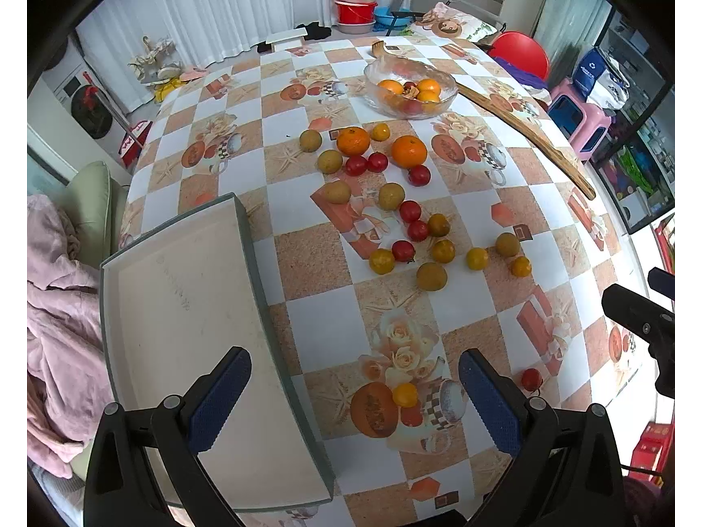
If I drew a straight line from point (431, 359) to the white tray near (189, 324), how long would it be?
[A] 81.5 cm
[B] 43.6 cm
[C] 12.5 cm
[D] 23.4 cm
[D] 23.4 cm
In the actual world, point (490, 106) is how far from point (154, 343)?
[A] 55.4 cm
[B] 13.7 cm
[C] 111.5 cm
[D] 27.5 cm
[A] 55.4 cm
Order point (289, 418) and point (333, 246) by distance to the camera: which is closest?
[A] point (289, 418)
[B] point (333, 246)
[A] point (289, 418)
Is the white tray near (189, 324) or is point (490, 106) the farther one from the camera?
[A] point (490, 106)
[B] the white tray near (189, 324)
[A] point (490, 106)
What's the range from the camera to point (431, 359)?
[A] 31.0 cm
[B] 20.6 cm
[B] 20.6 cm
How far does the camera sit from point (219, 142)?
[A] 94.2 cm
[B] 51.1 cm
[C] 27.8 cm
[C] 27.8 cm
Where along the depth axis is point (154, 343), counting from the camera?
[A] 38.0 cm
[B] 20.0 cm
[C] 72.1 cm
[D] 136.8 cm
[B] 20.0 cm
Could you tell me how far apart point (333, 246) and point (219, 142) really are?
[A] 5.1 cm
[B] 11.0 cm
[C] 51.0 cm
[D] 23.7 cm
[D] 23.7 cm
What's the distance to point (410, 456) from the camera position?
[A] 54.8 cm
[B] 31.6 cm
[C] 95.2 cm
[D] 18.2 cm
[D] 18.2 cm
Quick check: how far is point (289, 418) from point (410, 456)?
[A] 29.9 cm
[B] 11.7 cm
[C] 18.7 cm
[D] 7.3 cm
[B] 11.7 cm
